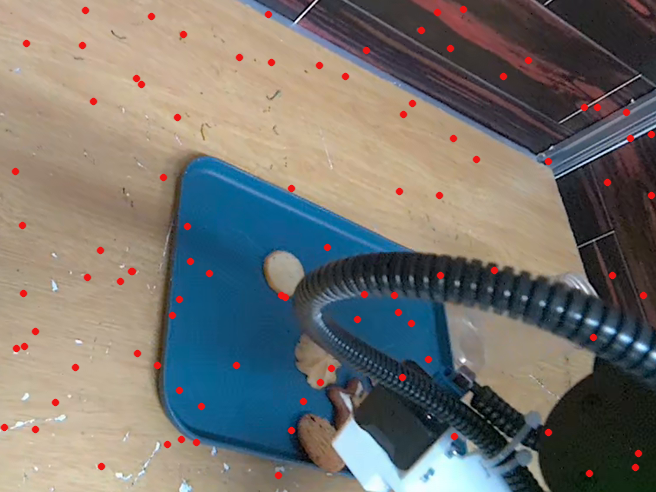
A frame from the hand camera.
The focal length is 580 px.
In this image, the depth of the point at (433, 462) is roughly 24.9 centimetres.
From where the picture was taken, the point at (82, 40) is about 45.1 centimetres away.
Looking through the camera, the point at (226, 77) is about 55.6 centimetres away.
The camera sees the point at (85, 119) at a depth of 42.2 centimetres.
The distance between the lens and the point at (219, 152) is 51.2 centimetres.
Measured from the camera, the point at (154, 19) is 51.7 centimetres away.
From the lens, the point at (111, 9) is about 48.5 centimetres away.
